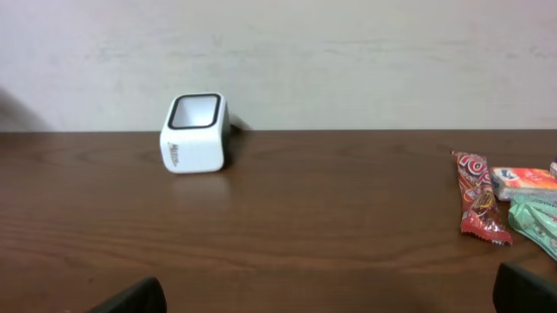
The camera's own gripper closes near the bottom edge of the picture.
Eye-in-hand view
Q: My fingers vs the snack bar wrapper near 481,222: how far apart, left to right, in meters?
A: right 0.168
Q: How far forward is the snack bar wrapper near 481,222, measured from the fingertips along where the gripper points, in meters? Leave out the unit.
A: 0.223
